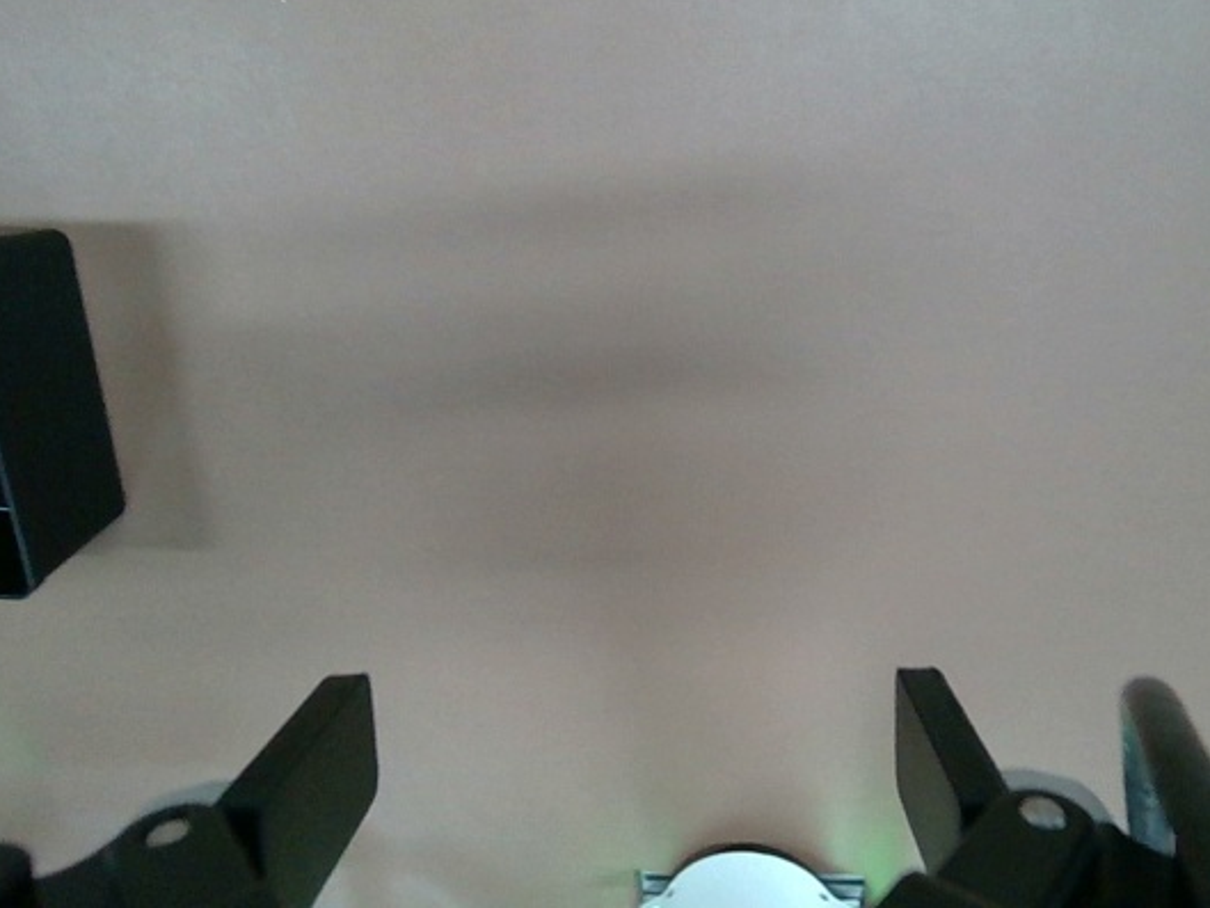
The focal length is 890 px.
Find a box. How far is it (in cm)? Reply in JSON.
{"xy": [28, 408], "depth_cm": 56.5}
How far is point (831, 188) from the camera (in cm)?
55.0
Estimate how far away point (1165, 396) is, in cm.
56.4
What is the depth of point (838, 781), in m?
0.679
